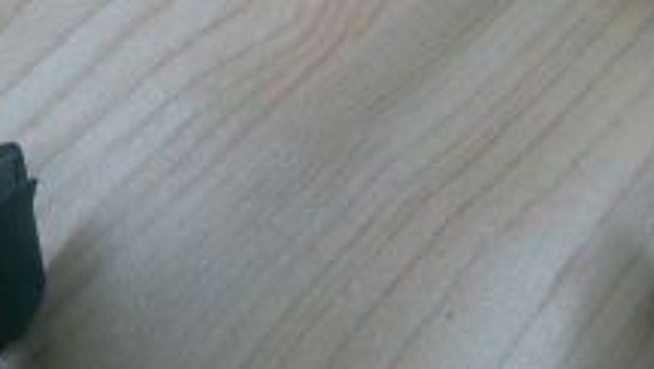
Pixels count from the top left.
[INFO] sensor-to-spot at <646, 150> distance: 10.4 cm
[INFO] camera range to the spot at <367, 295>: 9.4 cm
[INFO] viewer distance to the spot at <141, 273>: 9.4 cm
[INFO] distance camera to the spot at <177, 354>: 9.0 cm
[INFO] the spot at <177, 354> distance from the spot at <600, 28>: 8.7 cm
